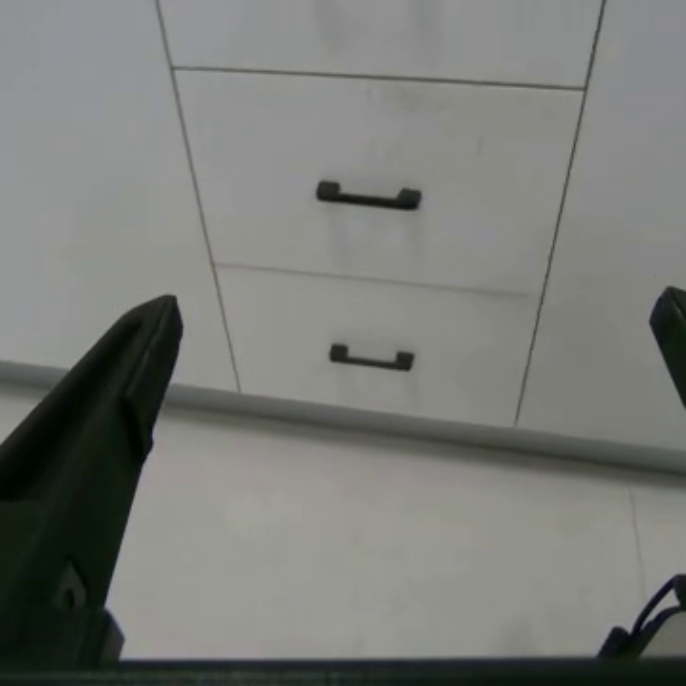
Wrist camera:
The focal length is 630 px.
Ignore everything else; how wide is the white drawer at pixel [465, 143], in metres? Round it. 0.20m
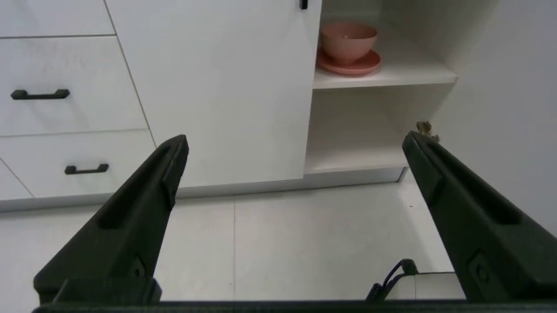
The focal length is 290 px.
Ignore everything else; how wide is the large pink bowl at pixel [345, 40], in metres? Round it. 0.12m
